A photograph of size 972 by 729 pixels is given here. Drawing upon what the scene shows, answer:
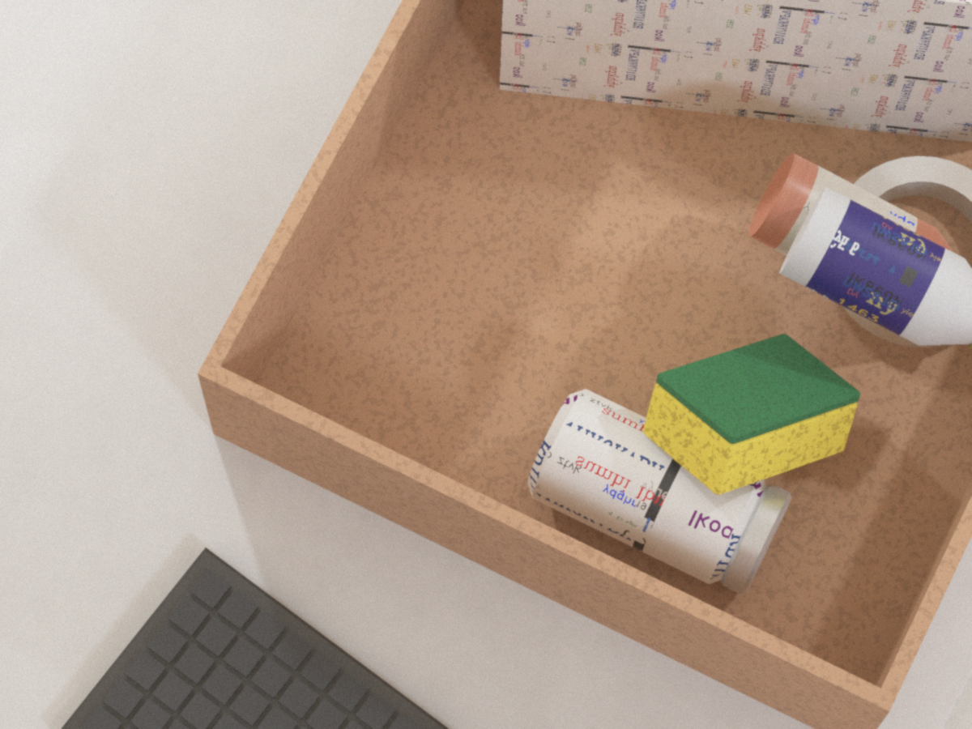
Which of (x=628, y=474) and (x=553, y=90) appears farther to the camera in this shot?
(x=553, y=90)

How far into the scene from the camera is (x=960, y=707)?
2.67 m

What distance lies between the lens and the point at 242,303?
1712 millimetres

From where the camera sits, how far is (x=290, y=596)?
1790 mm

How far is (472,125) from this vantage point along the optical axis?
186.7 cm

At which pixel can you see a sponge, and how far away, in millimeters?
[751,413], 1714 millimeters

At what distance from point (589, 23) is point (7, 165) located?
35.2 cm

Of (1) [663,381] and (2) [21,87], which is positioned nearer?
(1) [663,381]

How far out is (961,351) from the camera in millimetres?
1831

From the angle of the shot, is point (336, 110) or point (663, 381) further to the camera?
point (336, 110)

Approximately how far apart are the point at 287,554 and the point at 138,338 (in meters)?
0.15

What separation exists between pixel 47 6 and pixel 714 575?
51.7cm

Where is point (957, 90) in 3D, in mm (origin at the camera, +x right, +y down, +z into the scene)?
(262, -152, 1795)

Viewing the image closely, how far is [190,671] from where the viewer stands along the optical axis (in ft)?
5.77

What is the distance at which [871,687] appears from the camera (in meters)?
1.66

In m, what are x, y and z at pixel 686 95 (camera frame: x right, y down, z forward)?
(0.114, -0.154, 1.848)

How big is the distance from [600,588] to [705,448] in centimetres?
9.3

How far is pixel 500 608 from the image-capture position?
178.9 centimetres
